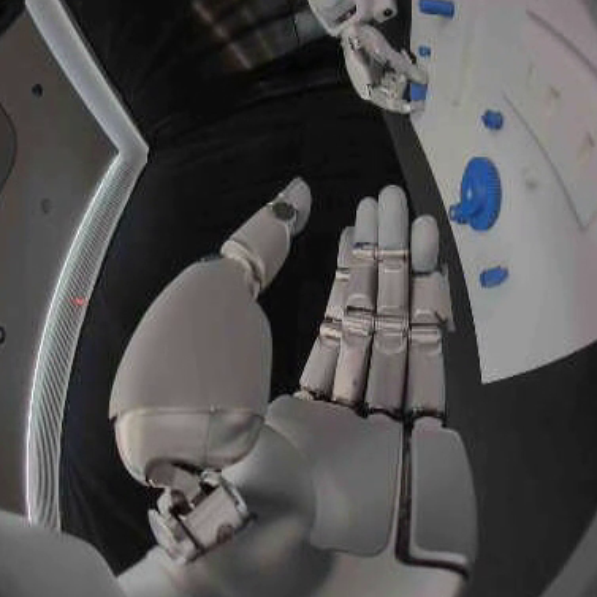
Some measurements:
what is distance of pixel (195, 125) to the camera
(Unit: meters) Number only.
1.316
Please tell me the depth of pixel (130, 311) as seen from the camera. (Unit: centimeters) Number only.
91.8
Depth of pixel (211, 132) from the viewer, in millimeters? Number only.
1226
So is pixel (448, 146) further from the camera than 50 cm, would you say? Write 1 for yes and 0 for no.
0
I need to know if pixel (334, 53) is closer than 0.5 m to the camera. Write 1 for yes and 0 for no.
0
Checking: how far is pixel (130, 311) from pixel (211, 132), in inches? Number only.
41.8
